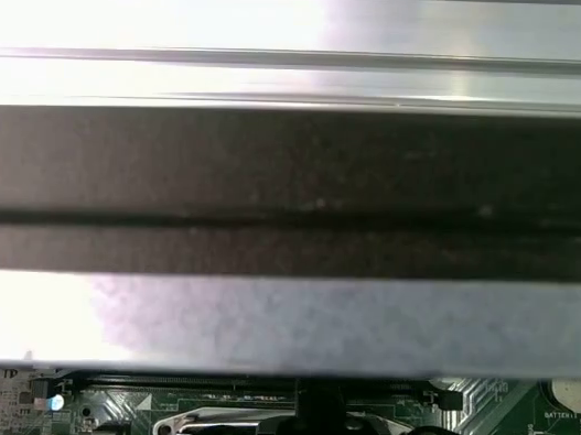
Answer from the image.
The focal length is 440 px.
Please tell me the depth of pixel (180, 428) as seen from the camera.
0.168 meters
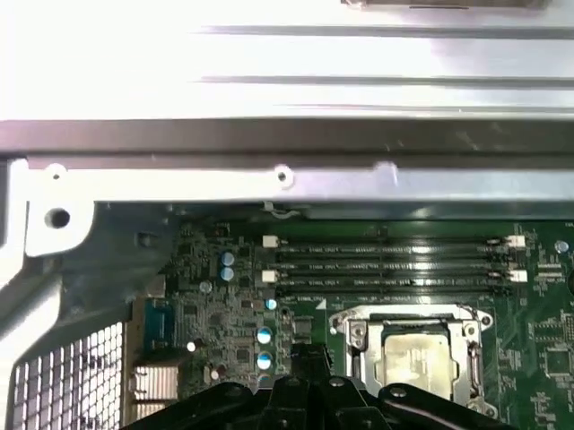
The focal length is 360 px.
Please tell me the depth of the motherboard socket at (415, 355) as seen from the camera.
0.212 meters
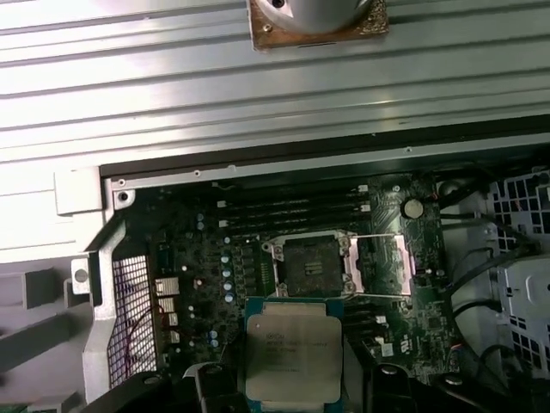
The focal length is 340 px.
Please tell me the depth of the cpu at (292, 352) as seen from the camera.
0.151 meters
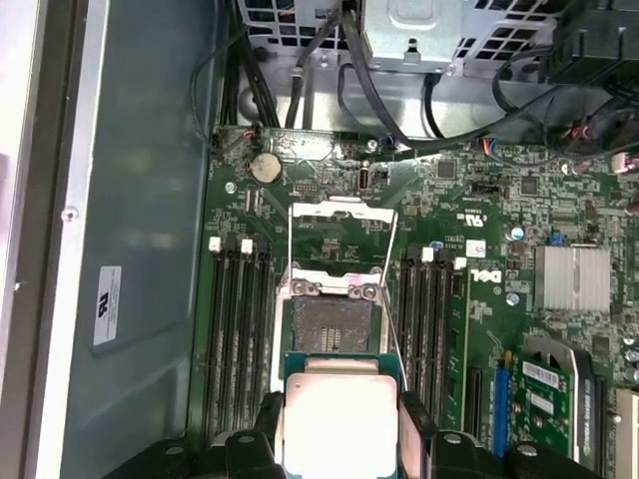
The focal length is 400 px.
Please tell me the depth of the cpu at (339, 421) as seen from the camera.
0.147 meters
